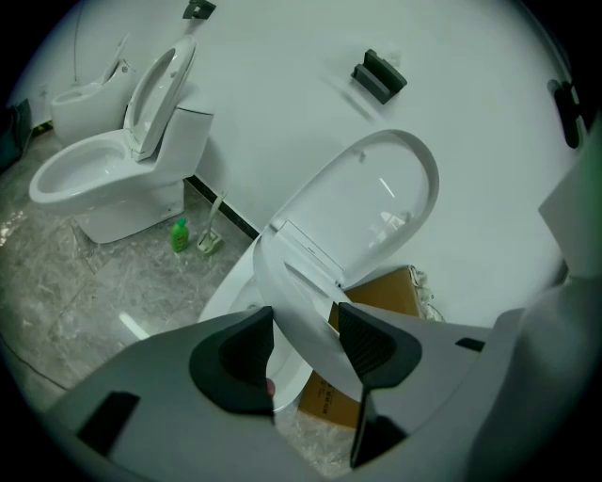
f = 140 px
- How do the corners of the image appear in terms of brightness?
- The corners of the image are dark, with black areas surrounding the brighter central view.
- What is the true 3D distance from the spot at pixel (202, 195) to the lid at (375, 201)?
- About 105.4 cm
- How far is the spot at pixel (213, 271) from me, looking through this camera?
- About 68.7 cm
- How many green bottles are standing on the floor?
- There is one green bottle on the floor.
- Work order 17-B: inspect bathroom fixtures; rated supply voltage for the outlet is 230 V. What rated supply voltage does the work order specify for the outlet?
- The work order specifies a rated supply voltage of 230 V.
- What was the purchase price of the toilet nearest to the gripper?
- The purchase price of that toilet cannot be determined from the photo.
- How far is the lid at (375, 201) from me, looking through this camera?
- About 41.7 cm
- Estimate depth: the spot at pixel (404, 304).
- About 55.9 cm
